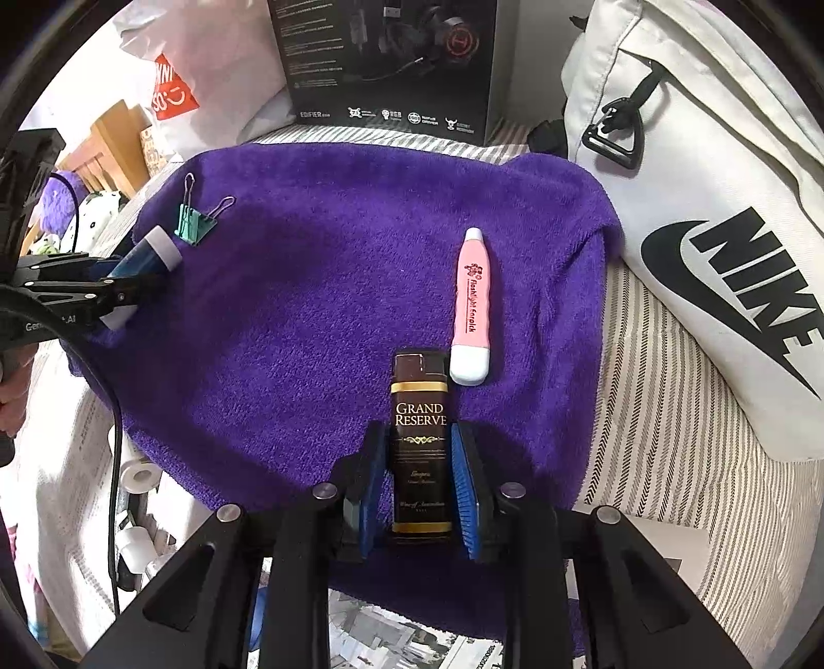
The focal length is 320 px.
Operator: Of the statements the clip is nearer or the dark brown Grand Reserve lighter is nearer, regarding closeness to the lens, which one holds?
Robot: the dark brown Grand Reserve lighter is nearer
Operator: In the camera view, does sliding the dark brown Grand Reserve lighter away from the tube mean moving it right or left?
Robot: right
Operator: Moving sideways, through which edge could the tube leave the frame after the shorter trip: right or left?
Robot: left
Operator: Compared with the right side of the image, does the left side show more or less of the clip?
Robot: more
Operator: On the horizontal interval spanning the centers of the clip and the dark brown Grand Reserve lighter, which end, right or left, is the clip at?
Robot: left
